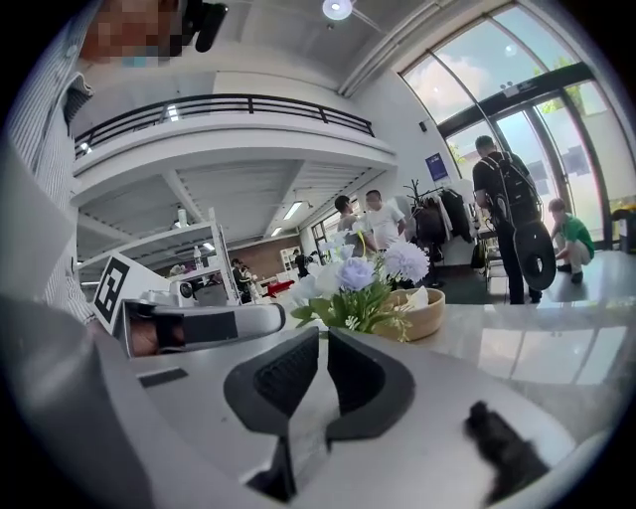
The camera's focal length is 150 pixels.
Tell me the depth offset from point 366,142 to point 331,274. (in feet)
I'd say -6.7 feet.
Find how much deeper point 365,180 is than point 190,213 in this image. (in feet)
Point 365,180 sits 4.0 feet further back.
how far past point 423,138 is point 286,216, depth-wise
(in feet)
Estimated 6.7 feet.
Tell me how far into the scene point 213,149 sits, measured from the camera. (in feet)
Roughly 4.1 feet from the viewpoint.
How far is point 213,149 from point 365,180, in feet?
11.0 feet or so.
